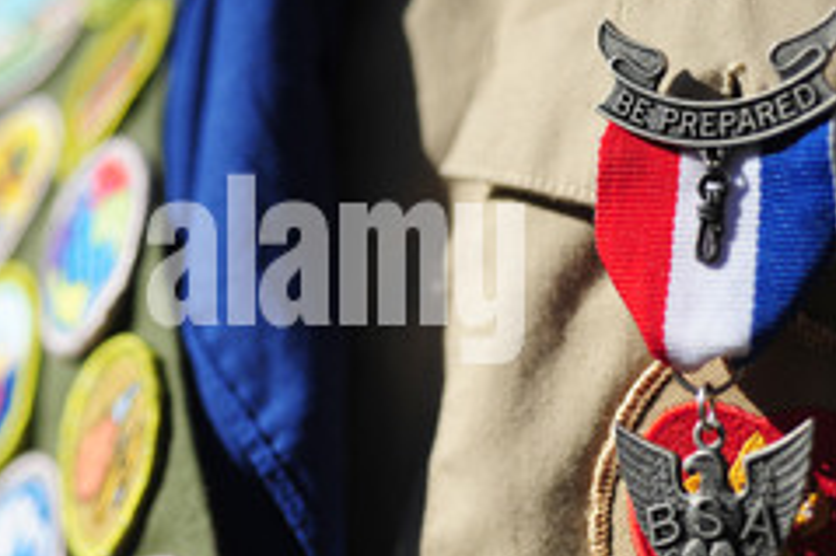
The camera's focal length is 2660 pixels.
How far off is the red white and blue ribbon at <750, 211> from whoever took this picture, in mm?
It's 372mm away.
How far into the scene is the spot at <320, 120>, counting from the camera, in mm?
Looks like 446mm.
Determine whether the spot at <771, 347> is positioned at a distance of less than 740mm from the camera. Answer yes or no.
yes
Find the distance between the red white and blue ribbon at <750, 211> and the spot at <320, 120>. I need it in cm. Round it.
About 10cm, straight-line.
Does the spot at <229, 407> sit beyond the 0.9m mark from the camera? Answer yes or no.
no
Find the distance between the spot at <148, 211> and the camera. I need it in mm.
I'd say 466mm.
